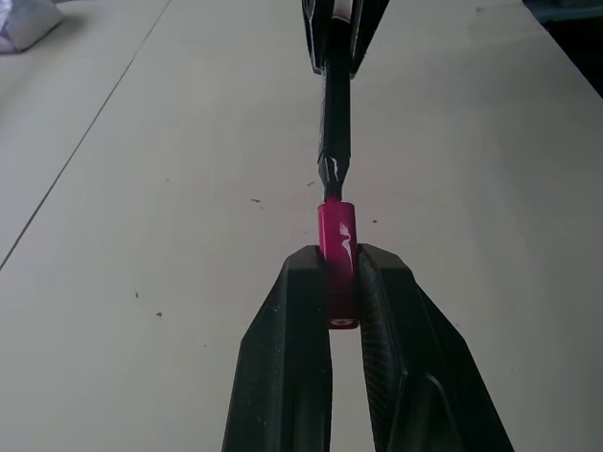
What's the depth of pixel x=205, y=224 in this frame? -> about 22.0 cm
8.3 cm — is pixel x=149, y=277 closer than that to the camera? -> no
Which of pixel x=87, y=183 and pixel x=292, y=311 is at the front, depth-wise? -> pixel x=292, y=311
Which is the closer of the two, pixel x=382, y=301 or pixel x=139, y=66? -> pixel x=382, y=301
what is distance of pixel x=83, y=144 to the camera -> about 29.6 cm
